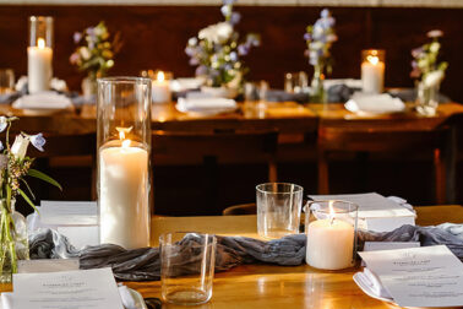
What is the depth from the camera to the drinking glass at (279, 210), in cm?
195.1
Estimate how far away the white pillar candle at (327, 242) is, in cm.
177.7
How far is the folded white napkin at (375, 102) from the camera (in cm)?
369.5
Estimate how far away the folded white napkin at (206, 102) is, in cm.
358.8
